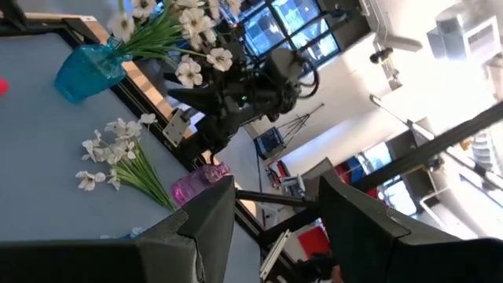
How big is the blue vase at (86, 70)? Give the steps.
Physical size ~ 12.6 cm
Opposite edges: (55, 87), (120, 53)
Apparent size = sqrt((120 - 55)**2 + (87 - 53)**2) = 73 px
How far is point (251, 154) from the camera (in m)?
4.587
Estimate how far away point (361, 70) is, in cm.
480.2
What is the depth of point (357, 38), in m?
4.770
